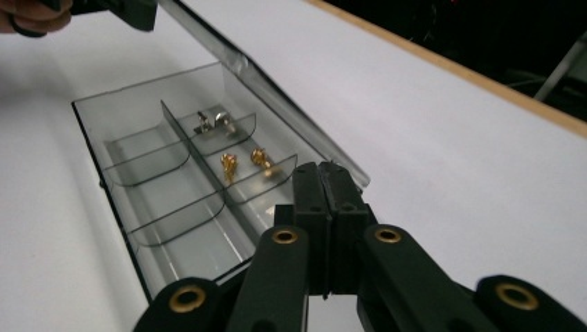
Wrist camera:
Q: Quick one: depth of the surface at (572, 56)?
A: Around 124.6 cm.
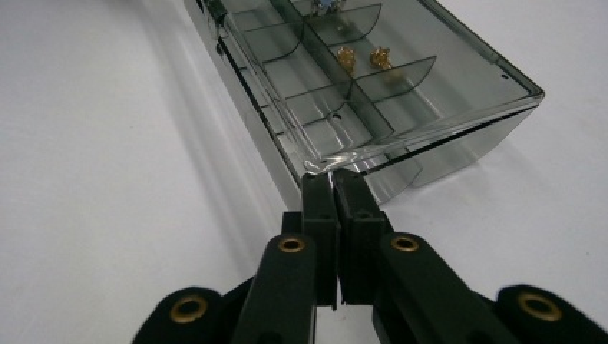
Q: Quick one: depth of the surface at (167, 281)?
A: Around 13.0 cm.
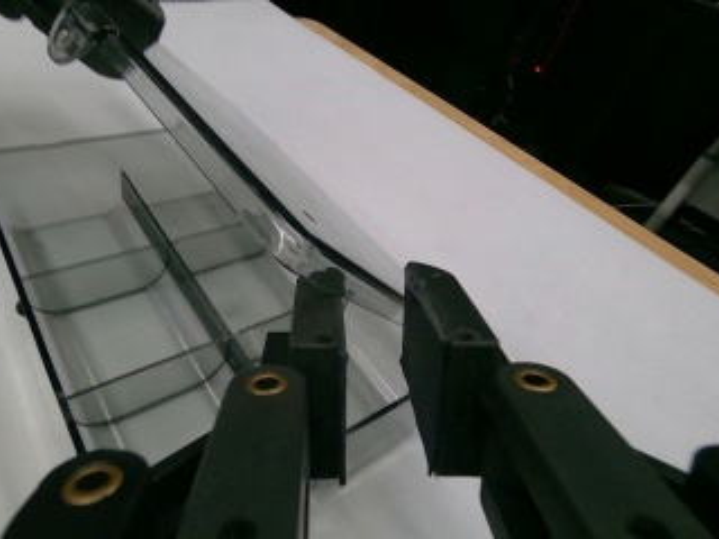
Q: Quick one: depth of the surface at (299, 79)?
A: Around 43.8 cm.
